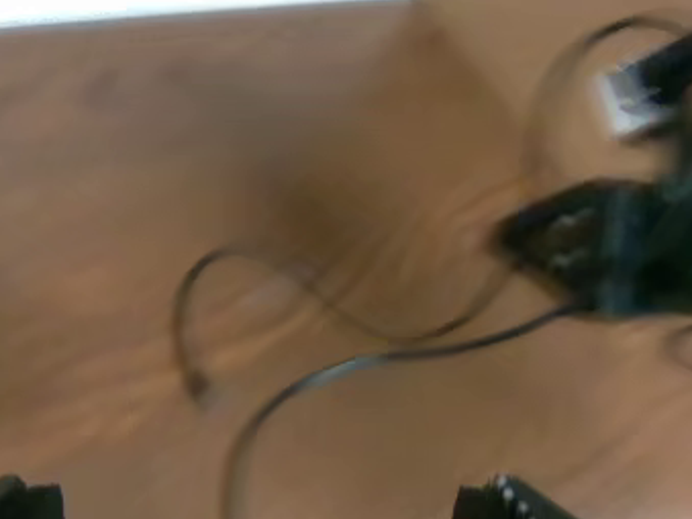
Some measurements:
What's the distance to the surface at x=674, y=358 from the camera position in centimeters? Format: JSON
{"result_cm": 81.3}
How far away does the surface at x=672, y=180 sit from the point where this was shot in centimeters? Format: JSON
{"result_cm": 32.4}
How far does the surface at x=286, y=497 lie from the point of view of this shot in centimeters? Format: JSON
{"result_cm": 44.9}
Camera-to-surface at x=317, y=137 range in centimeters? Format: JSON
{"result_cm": 69.4}
